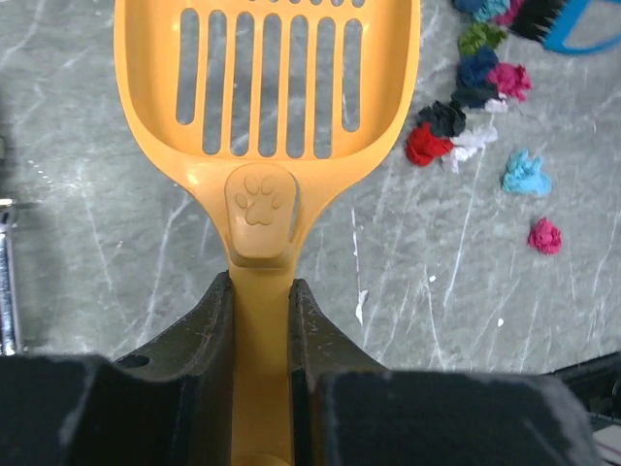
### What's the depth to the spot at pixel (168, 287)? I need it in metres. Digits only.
0.325

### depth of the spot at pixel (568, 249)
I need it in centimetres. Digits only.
50.7

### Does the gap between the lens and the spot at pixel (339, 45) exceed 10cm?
Yes

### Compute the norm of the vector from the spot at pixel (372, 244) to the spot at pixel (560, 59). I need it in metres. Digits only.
0.322

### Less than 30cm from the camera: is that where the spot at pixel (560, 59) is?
No

